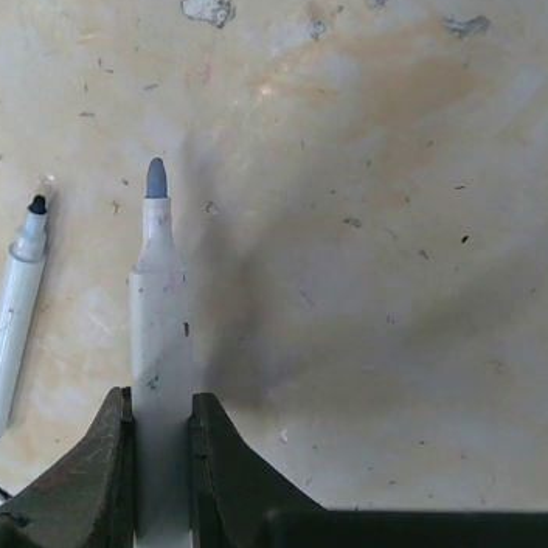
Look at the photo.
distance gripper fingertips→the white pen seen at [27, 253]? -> 4.9 cm.
